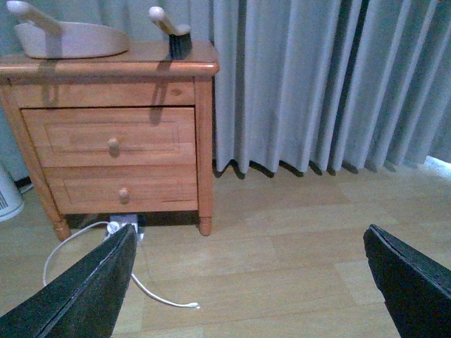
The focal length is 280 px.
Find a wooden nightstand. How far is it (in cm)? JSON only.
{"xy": [111, 130], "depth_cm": 64.0}
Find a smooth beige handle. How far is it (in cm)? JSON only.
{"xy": [124, 193], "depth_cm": 72.1}
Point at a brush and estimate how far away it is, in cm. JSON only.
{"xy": [180, 45], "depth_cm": 63.6}
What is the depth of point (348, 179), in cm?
114.9
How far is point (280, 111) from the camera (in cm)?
93.0
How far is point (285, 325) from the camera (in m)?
0.632
